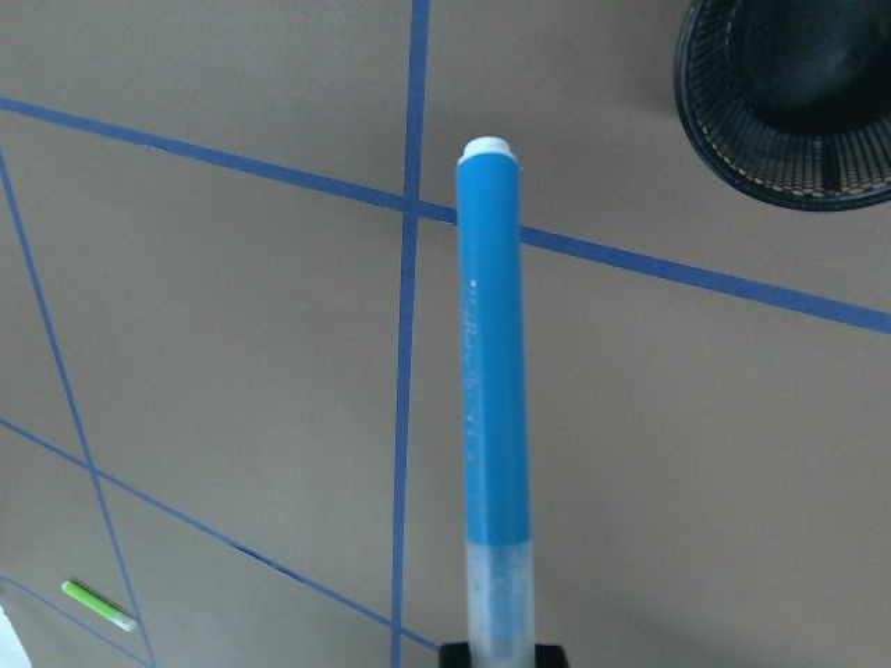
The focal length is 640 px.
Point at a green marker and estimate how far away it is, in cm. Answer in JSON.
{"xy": [78, 592], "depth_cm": 90.2}
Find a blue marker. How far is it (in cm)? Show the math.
Location: (496, 469)
Edge pixels: (464, 403), (524, 401)
Apparent size = sqrt((524 - 464)^2 + (403 - 401)^2) = 60 px
True size ≈ 1.4 cm
Depth = focal length * true size / apparent size = 640 * 1.4 / 60 = 14.9 cm
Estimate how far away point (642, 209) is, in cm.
32.3
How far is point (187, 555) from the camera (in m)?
0.719
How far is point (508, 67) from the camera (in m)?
0.322
